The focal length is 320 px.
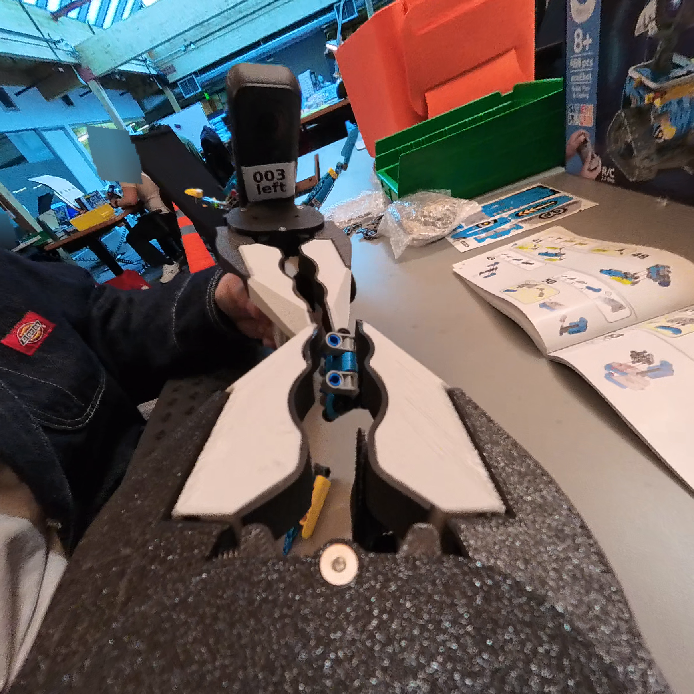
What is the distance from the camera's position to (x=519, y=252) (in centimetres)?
36.7

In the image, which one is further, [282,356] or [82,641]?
[282,356]

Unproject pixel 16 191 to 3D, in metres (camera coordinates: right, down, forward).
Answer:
(-4.565, -2.114, 4.445)

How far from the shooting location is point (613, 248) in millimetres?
304

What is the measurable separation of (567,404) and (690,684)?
0.135 m

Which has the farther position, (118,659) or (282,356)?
(282,356)

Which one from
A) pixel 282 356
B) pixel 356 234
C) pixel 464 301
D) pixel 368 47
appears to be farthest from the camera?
pixel 368 47

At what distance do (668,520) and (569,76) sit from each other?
1.708ft

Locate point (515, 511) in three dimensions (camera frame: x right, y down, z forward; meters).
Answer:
(0.033, 0.032, 0.062)

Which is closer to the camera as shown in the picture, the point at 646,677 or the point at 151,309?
the point at 646,677

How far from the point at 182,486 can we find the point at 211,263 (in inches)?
104.35

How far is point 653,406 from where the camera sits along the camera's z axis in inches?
7.51

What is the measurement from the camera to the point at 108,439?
33.6cm

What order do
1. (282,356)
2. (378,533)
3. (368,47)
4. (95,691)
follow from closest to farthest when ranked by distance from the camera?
(95,691) → (282,356) → (378,533) → (368,47)

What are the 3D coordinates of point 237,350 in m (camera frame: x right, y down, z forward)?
(-0.123, 0.005, 0.357)

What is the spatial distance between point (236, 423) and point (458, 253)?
410mm

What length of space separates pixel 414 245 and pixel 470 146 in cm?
17.3

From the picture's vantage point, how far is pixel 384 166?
68.0 centimetres

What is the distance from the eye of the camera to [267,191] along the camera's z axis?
252 millimetres

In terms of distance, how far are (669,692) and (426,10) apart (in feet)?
2.621

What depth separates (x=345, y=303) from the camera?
184mm

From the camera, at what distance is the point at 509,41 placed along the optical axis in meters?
0.617

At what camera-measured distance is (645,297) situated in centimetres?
24.9
